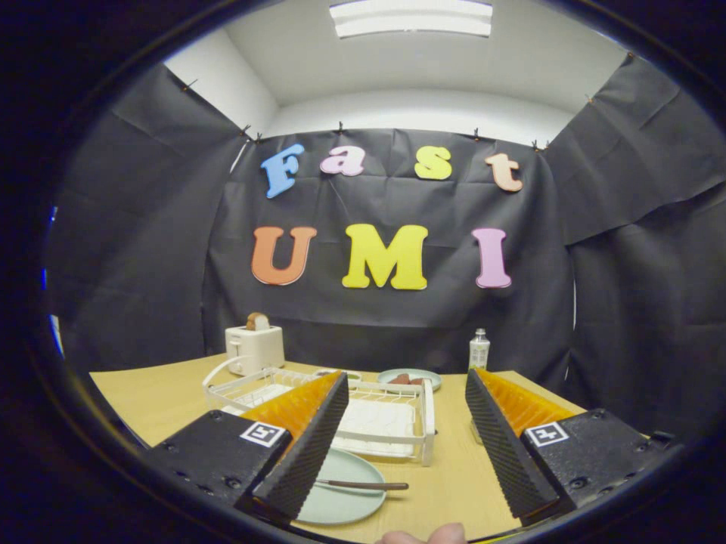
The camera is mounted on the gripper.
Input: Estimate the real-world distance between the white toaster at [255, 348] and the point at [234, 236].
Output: 73.8 cm
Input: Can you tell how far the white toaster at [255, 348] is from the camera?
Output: 62.9 cm
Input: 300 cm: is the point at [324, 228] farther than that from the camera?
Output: No
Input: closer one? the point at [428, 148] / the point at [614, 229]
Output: The point at [614, 229]
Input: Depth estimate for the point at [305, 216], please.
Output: 112.8 cm
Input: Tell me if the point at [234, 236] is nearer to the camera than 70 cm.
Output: No
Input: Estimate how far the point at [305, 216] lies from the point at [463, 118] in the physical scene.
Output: 125.3 cm
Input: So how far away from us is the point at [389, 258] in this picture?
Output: 104.7 cm
